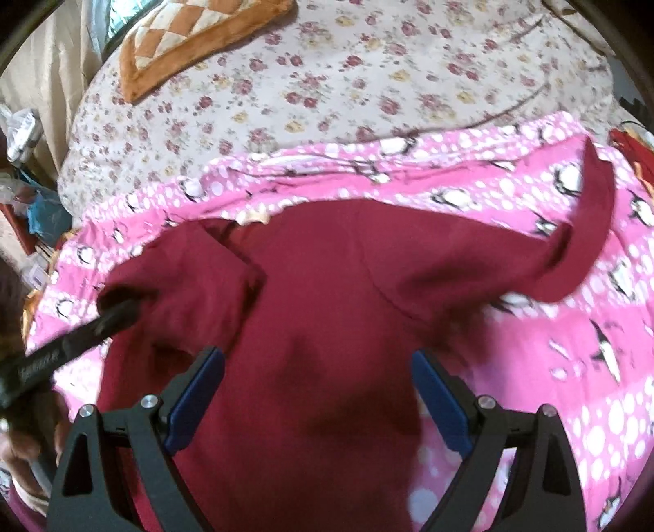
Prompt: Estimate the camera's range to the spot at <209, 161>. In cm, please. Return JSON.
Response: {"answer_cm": 36.1}

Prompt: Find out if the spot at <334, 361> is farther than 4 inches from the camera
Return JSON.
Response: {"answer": true}

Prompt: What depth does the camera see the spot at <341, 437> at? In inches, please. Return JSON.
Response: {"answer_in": 5.1}

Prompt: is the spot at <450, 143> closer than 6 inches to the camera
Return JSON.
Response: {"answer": false}

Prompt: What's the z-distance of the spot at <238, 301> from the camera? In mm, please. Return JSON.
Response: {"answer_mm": 208}

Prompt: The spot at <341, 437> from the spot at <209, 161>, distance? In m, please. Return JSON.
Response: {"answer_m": 0.421}

